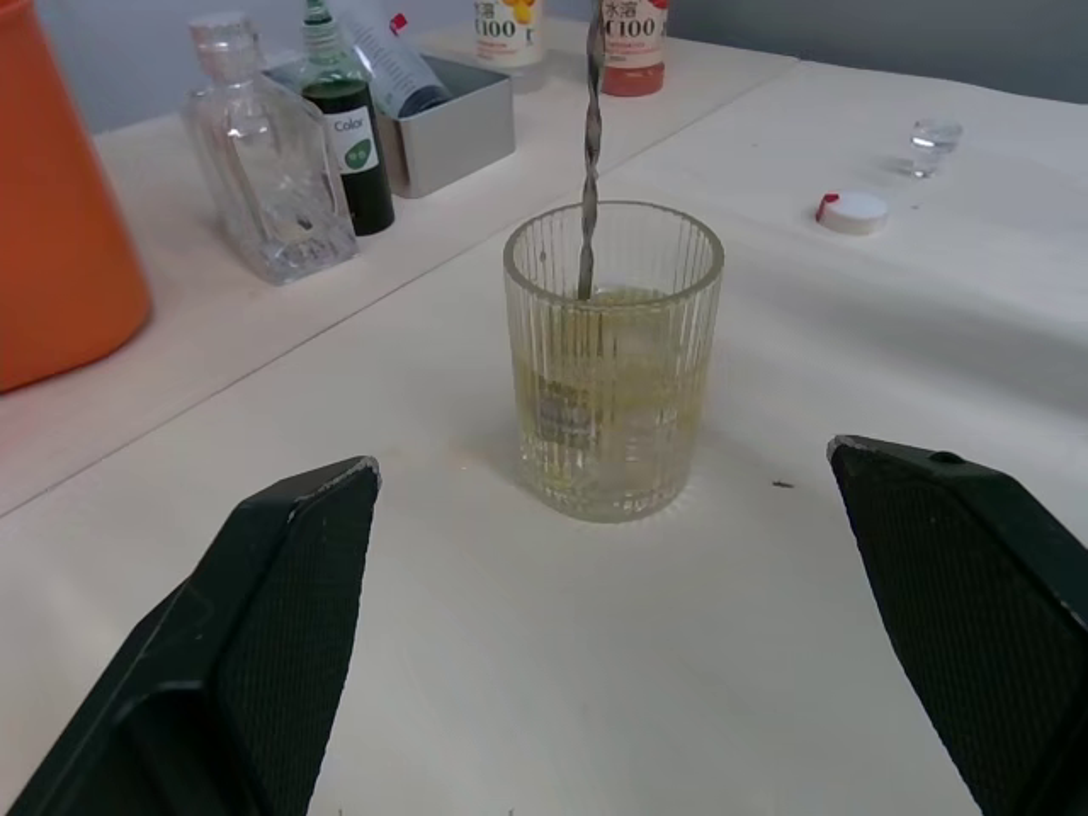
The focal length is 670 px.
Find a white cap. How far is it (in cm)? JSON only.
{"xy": [852, 211], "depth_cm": 39.1}
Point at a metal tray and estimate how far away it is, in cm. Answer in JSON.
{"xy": [444, 130], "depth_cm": 44.4}
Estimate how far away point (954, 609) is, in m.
0.072
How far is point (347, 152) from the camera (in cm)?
38.1
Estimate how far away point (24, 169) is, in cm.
27.3
